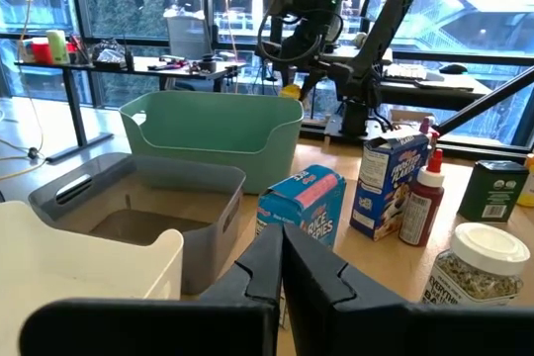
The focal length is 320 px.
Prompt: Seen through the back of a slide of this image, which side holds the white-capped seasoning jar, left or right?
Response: left

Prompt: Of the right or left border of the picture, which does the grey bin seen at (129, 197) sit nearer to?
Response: left

